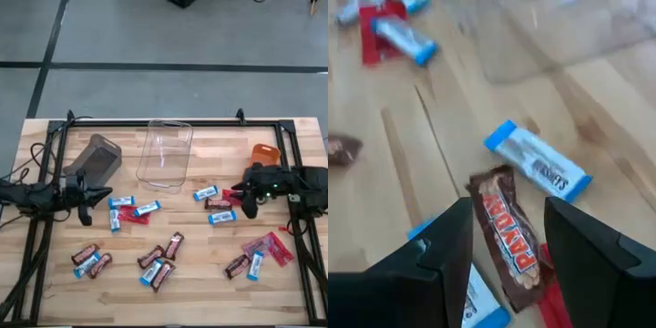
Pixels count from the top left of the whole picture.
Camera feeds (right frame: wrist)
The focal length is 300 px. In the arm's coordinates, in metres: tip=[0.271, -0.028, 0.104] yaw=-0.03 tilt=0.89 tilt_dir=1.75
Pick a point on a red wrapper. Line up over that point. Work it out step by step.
Red wrapper: at (551, 305)
Going straight down, the gripper lands at: (541, 263)
Error right in the picture: about 0.004 m
Error up in the picture: about -0.025 m
Picture right, in the arm's axes = (cos(yaw), sin(yaw)) = (cos(-0.03), sin(-0.03)) = (1.000, -0.030)
Picture up, in the arm's axes = (-sin(yaw), cos(yaw)) = (0.030, 1.000)
Move = error right * picture right + error up * picture up = 0.004 * (1.000, -0.030) + (-0.025) * (0.030, 1.000) = (0.003, -0.025) m
Target = tip + move = (0.271, -0.028) + (0.003, -0.025) = (0.274, -0.053) m
Length of the move = sqrt(0.003^2 + (-0.025)^2) = 0.025 m
Already lined up (within 0.02 m)? 0.025 >= 0.02, so no
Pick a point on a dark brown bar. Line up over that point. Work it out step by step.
Dark brown bar: at (507, 231)
Going straight down, the gripper lands at: (541, 263)
Error right in the picture: about -0.022 m
Error up in the picture: about 0.022 m
Picture right, in the arm's axes = (cos(yaw), sin(yaw)) = (cos(-0.03), sin(-0.03)) = (1.000, -0.030)
Picture up, in the arm's axes = (-sin(yaw), cos(yaw)) = (0.030, 1.000)
Move = error right * picture right + error up * picture up = -0.022 * (1.000, -0.030) + 0.022 * (0.030, 1.000) = (-0.021, 0.023) m
Target = tip + move = (0.271, -0.028) + (-0.021, 0.023) = (0.250, -0.005) m
Length of the move = sqrt((-0.021)^2 + 0.023^2) = 0.031 m
Already lined up (within 0.02 m)? 0.031 >= 0.02, so no
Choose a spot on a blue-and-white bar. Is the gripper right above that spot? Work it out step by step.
Blue-and-white bar: at (538, 161)
Going straight down, the gripper lands at: (541, 263)
Error right in the picture: about 0.004 m
Error up in the picture: about 0.076 m
Picture right, in the arm's axes = (cos(yaw), sin(yaw)) = (cos(-0.03), sin(-0.03)) = (1.000, -0.030)
Picture up, in the arm's axes = (-sin(yaw), cos(yaw)) = (0.030, 1.000)
Move = error right * picture right + error up * picture up = 0.004 * (1.000, -0.030) + 0.076 * (0.030, 1.000) = (0.006, 0.076) m
Target = tip + move = (0.271, -0.028) + (0.006, 0.076) = (0.277, 0.048) m
Length of the move = sqrt(0.006^2 + 0.076^2) = 0.076 m
Lined up (within 0.02 m)? 0.076 >= 0.02, so no
